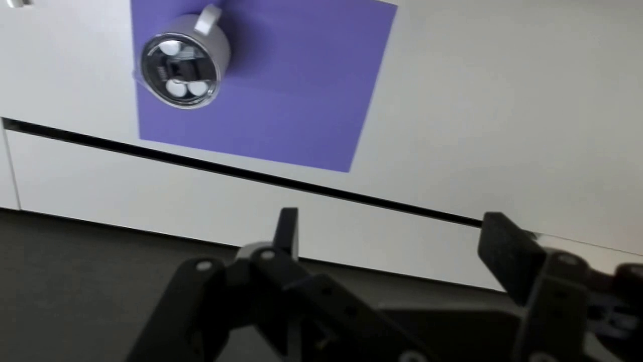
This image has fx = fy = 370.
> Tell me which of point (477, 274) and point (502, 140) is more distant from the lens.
point (477, 274)
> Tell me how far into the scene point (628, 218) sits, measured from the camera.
72.4 centimetres
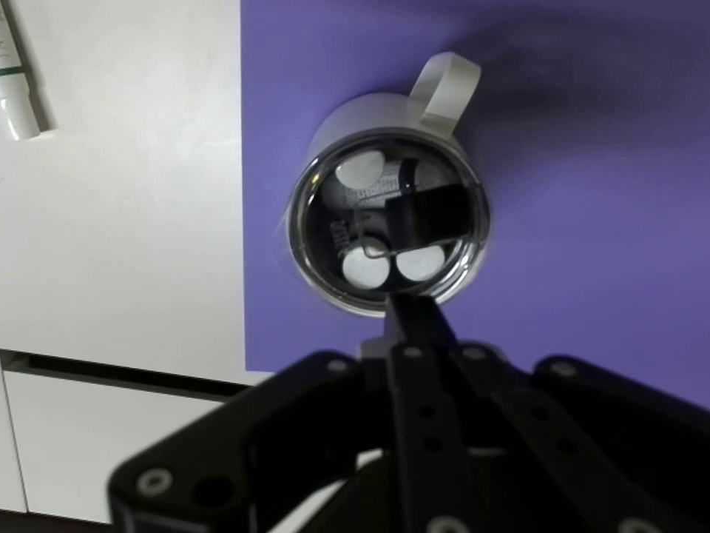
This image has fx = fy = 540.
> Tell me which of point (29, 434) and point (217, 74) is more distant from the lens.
point (29, 434)
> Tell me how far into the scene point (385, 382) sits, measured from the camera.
12.5 centimetres
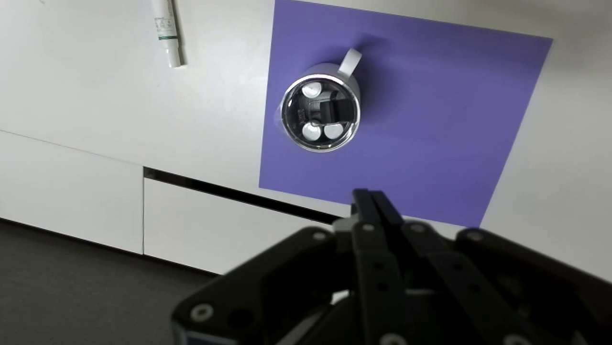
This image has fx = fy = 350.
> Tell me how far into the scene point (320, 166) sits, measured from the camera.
50.6 centimetres
